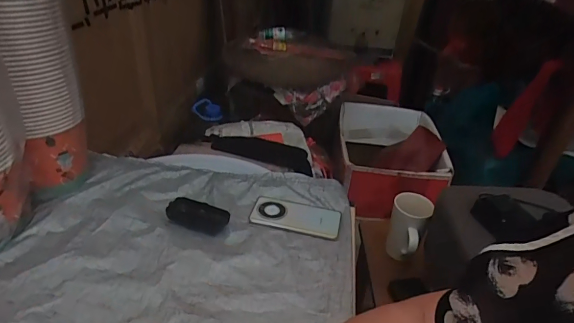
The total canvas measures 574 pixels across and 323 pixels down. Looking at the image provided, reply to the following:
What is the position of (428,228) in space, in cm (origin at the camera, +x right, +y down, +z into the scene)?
(32.3, 15.4, 87.7)

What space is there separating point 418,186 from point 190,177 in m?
0.86

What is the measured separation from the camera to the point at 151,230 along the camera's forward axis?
645mm

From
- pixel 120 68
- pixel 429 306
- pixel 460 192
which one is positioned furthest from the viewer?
pixel 120 68

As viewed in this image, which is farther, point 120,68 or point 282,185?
point 120,68

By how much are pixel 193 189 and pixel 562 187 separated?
160.0 cm

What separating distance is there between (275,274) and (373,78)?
2239 millimetres

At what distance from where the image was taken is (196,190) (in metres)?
0.74

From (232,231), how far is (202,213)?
6.5 centimetres

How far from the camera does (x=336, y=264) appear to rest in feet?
2.03

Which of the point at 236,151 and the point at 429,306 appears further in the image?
the point at 236,151

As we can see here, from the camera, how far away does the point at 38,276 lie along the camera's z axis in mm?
549

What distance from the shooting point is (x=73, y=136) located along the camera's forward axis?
69.3 centimetres

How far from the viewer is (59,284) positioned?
54.0 centimetres

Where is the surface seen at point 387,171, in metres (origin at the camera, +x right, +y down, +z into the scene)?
(0.340, 0.032, 1.296)

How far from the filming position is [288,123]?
1.31 metres

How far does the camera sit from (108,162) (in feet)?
2.65

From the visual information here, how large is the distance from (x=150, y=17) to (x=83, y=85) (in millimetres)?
274

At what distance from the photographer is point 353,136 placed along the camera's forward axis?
1745mm

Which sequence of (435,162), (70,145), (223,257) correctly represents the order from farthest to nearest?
(435,162), (70,145), (223,257)

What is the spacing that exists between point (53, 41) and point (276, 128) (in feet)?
2.47

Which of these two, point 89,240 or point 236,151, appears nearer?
point 89,240

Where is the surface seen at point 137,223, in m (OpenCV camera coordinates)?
(-0.255, 0.107, 0.656)
